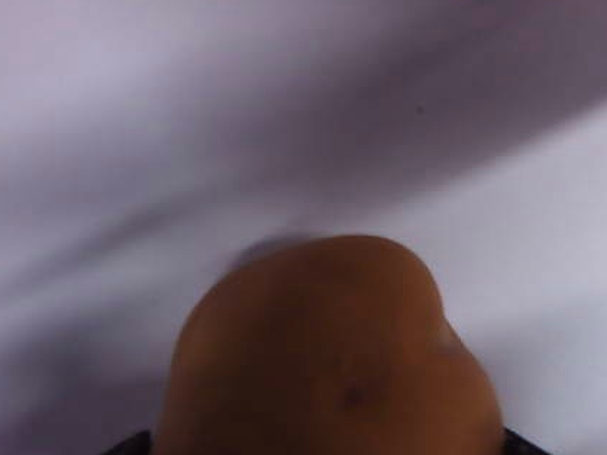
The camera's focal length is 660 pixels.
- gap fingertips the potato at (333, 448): 1.6 in.
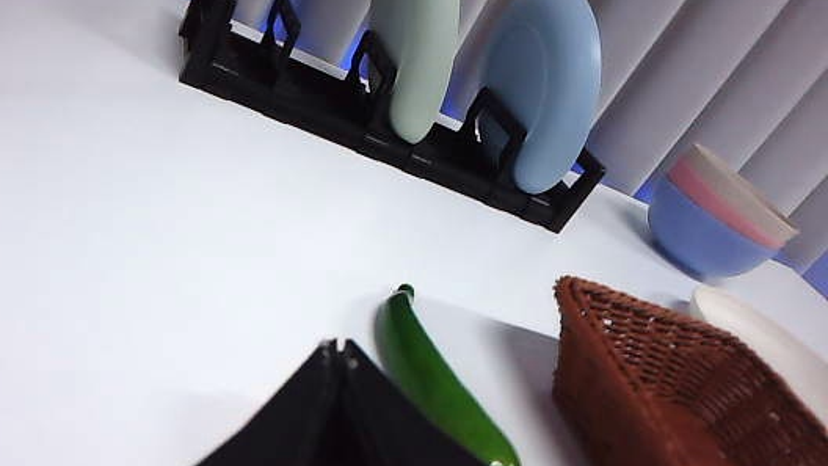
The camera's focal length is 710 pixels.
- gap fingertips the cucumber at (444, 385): 9.2 in.
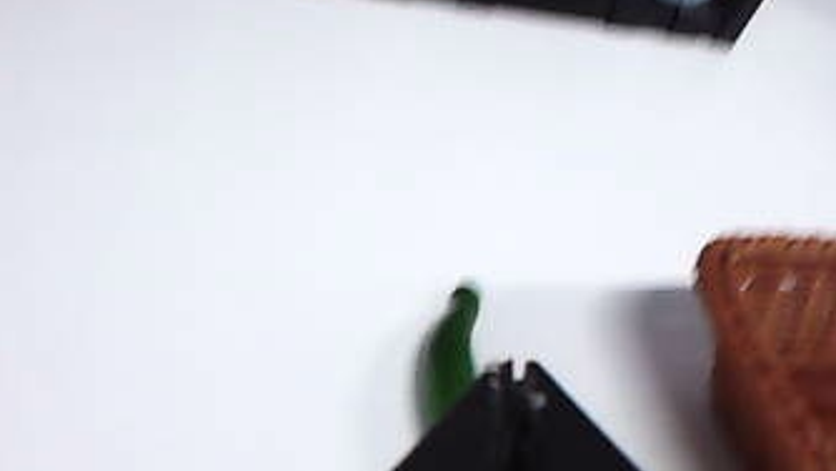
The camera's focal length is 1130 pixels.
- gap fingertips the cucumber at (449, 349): 11.5 in.
